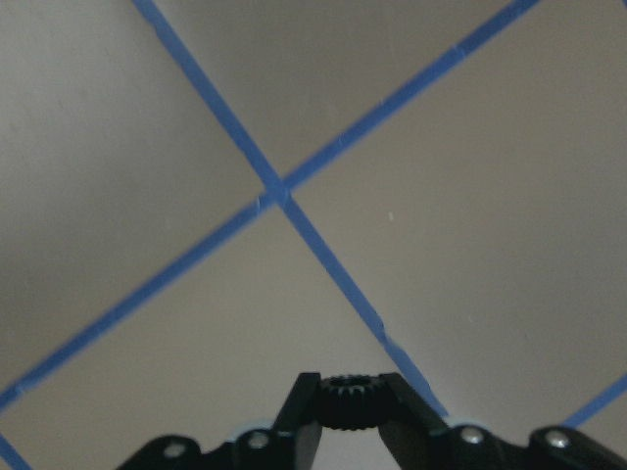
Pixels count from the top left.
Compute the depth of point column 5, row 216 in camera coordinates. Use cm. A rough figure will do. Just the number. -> 28
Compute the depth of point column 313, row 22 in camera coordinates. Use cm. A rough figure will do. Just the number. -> 27
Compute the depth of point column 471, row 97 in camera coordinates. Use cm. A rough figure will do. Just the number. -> 28
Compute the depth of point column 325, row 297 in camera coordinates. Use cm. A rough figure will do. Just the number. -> 29
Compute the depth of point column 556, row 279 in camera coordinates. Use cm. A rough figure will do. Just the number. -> 30
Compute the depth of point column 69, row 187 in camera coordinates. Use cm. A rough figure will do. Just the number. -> 28
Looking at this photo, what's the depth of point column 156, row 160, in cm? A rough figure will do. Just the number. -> 28
